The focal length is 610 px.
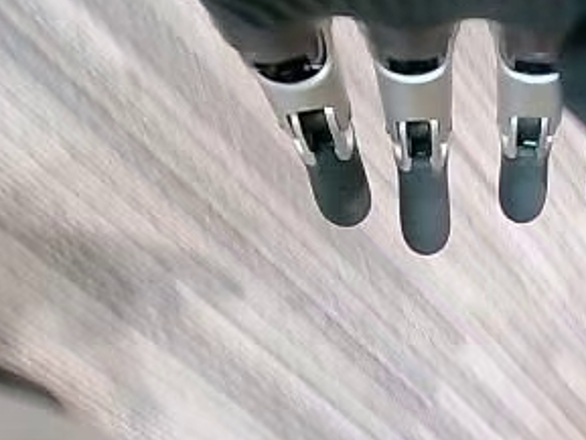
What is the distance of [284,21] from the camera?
0.295 feet

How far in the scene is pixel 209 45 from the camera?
0.442 m

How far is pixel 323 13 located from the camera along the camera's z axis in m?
0.088

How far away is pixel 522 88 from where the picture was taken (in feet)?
0.447
